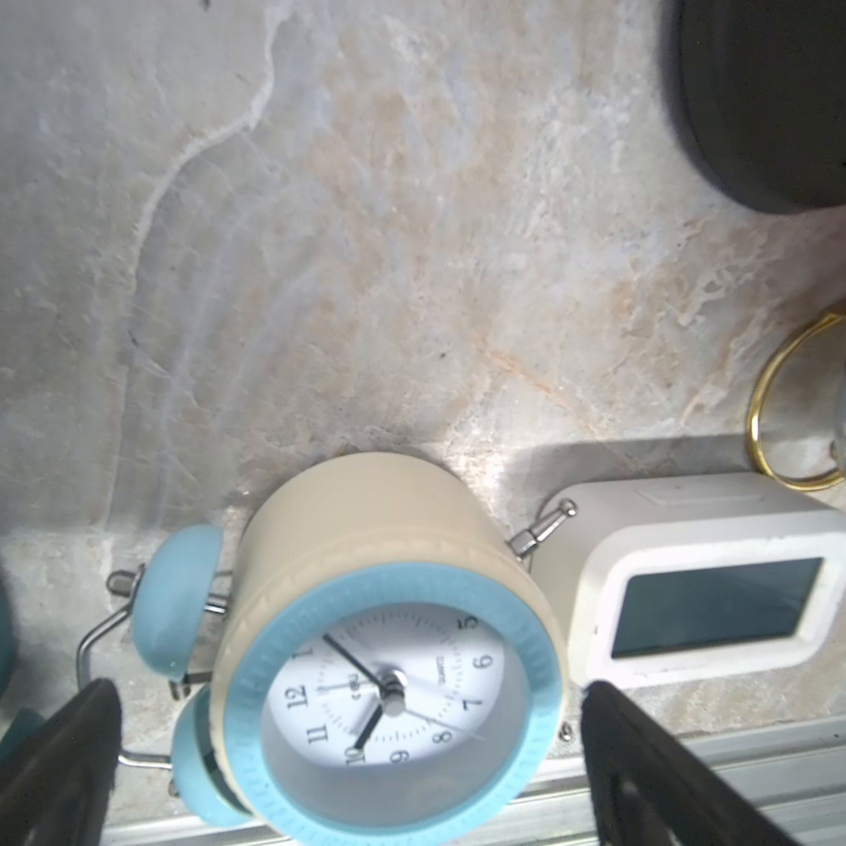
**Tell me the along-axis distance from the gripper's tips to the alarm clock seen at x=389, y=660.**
0.5 inches

